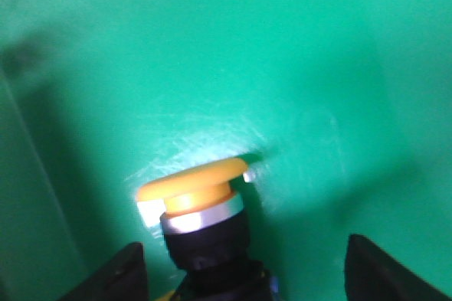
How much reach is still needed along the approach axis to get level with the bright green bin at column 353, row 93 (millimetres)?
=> 50 millimetres
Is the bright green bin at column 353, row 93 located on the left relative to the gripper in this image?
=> no
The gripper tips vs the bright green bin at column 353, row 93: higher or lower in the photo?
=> lower
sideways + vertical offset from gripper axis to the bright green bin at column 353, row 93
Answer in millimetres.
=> 40 millimetres right and 45 millimetres up
